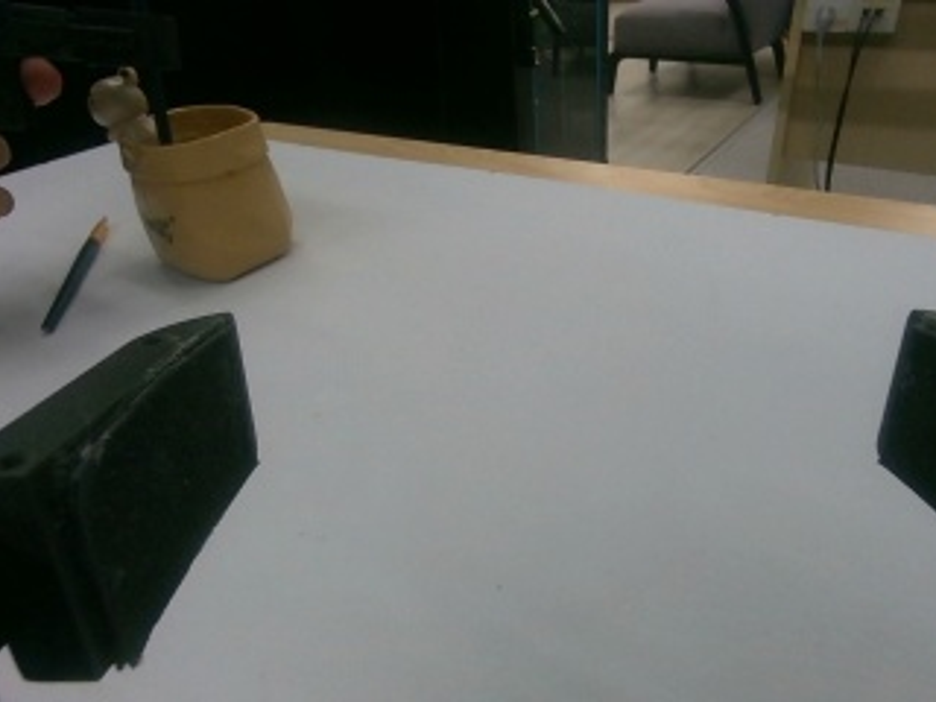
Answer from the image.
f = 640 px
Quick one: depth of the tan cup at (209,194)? approx. 32.5 centimeters
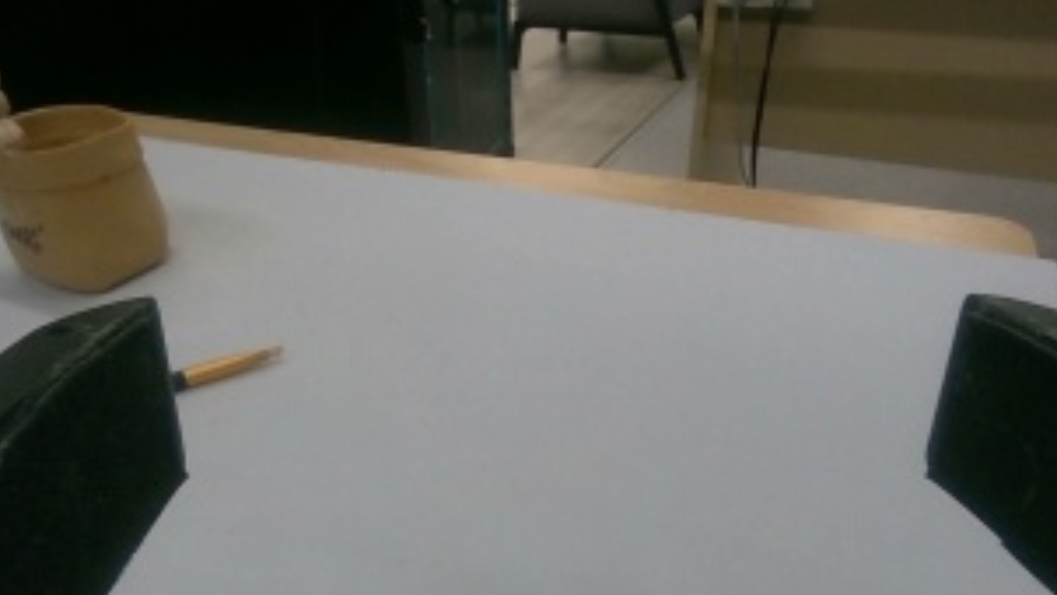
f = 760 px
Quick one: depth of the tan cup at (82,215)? approx. 37.1 centimeters
